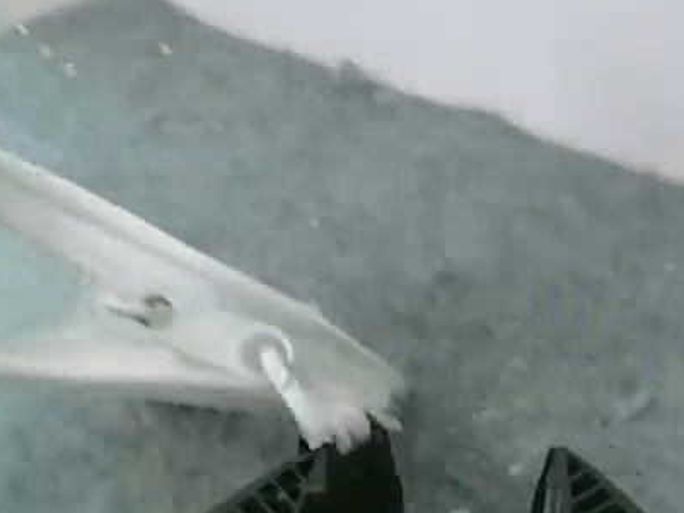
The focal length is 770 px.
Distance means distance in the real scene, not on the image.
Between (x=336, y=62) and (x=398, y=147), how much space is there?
103mm

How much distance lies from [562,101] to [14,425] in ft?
1.053

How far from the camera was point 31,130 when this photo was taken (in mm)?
500

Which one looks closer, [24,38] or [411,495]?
[411,495]

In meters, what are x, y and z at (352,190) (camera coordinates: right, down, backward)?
(0.006, -0.037, -0.433)

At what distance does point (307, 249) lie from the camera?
39.8 cm

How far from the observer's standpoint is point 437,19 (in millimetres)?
460

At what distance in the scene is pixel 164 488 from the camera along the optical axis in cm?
29.8

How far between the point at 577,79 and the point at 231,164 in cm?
20.1

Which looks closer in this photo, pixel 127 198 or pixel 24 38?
pixel 127 198

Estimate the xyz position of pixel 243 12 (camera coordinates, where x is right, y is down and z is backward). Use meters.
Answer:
(-0.069, -0.171, -0.567)

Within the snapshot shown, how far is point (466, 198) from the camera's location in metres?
0.418

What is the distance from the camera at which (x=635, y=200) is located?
403 mm

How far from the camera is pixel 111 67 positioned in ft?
1.807

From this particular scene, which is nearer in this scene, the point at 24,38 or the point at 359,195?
the point at 359,195

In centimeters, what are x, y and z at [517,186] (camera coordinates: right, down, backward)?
(9.7, -3.9, -42.0)

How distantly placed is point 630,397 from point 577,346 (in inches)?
1.36

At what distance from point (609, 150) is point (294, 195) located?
178 millimetres

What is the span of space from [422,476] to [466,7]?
0.909ft

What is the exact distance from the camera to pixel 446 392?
0.317m

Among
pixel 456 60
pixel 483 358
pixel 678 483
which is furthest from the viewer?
pixel 456 60

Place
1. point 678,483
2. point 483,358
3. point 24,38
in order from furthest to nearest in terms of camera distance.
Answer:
point 24,38 → point 483,358 → point 678,483

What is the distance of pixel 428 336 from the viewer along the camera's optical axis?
344 mm
